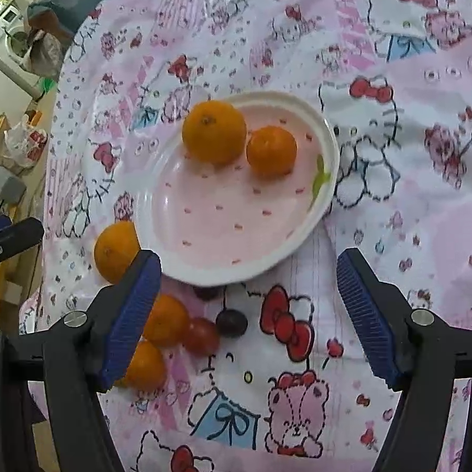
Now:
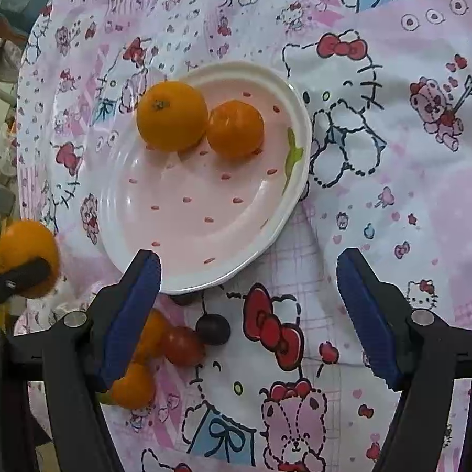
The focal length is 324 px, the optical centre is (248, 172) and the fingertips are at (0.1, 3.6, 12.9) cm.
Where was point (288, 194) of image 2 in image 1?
[313, 211]
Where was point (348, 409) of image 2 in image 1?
[347, 398]
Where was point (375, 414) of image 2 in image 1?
[371, 403]
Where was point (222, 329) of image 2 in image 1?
[239, 322]
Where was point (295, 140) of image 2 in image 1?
[324, 165]
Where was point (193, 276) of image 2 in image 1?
[218, 274]
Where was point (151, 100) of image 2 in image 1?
[199, 115]
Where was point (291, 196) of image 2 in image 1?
[315, 213]
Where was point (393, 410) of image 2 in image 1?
[391, 405]
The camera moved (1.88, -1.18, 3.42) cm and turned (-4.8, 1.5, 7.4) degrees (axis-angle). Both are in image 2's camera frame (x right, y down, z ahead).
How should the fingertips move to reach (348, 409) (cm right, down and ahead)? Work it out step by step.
Same point in image 1: (347, 398)
Lens distortion: too large to triangulate
Estimated depth ~ 13.4 cm
Right of the camera ~ 5.4 cm
Down from the camera ~ 12.8 cm
From the fingertips = (right, down, depth) - fingertips = (5.4, 12.8, 13.4) - (0.1, 3.6, 12.9) = (5.3, 9.2, 0.5) cm
Between the fingers? no
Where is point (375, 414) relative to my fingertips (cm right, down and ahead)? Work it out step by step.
Same point in image 1: (371, 403)
Lens distortion: too large to triangulate
Estimated depth ~ 12.4 cm
Right of the camera ~ 6.6 cm
Down from the camera ~ 12.6 cm
From the fingertips = (right, down, depth) - fingertips = (6.6, 12.6, 12.4) - (0.1, 3.6, 12.9) = (6.5, 9.0, -0.5) cm
Between the fingers? no
